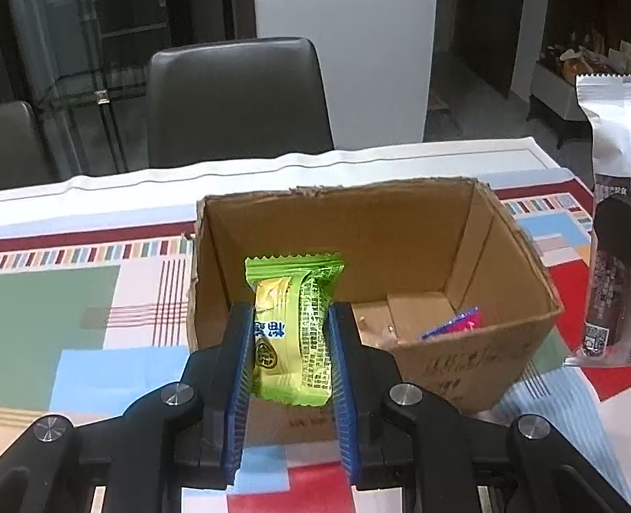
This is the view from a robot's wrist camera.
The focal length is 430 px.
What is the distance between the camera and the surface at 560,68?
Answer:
Approx. 187.8 centimeters
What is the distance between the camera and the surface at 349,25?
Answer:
Approx. 117.4 centimeters
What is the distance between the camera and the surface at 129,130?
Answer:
Approx. 143.4 centimeters
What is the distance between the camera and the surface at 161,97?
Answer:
Approx. 78.7 centimeters
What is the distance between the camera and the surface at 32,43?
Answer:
Approx. 110.5 centimeters
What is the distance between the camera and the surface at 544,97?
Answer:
Approx. 208.5 centimeters
